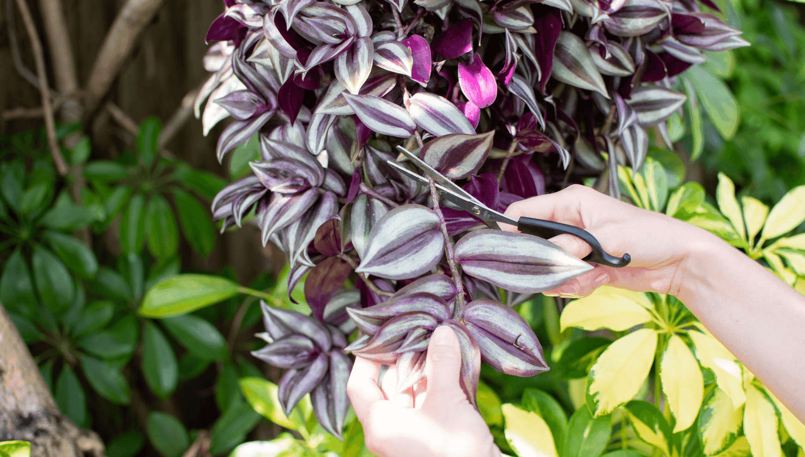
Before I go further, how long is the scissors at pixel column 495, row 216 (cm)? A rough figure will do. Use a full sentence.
At its longest, the scissors at pixel column 495, row 216 measures roughly 14 centimetres.
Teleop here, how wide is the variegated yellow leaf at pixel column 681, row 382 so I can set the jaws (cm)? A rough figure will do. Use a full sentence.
The width across the variegated yellow leaf at pixel column 681, row 382 works out to 3 centimetres.
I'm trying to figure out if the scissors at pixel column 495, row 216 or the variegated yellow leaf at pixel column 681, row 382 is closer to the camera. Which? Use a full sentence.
Between the scissors at pixel column 495, row 216 and the variegated yellow leaf at pixel column 681, row 382, the one more in the foreground is the scissors.
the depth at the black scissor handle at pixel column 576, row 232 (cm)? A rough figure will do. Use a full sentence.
The distance from the camera to the black scissor handle at pixel column 576, row 232 is 32 centimetres.
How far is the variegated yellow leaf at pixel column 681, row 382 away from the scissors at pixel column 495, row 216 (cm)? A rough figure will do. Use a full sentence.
In the real scene, the variegated yellow leaf at pixel column 681, row 382 and the scissors at pixel column 495, row 216 are separated by 18 centimetres, point to point.
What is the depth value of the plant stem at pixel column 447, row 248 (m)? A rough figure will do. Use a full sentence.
The plant stem at pixel column 447, row 248 sits 0.29 metres from the camera.
